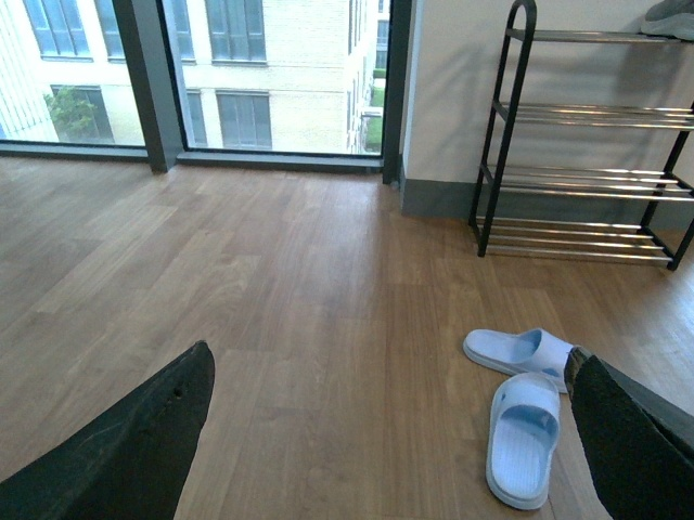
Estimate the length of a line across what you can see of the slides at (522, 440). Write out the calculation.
Physical size ≈ 9.3 cm
Edge pixels: (489, 438), (557, 444)
Apparent size = √((557 − 489)² + (444 − 438)²) = 68 px
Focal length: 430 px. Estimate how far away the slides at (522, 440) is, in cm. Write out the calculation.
Depth = focal length × physical size / apparent size = 430 × 9.3 / 68 = 58.8 cm
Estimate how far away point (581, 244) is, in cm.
114.4
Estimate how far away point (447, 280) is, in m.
1.006
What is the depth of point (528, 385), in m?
0.671
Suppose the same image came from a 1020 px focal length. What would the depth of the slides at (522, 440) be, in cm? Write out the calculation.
Depth = focal length × physical size / apparent size = 1020 × 9.3 / 68 = 139.5 cm
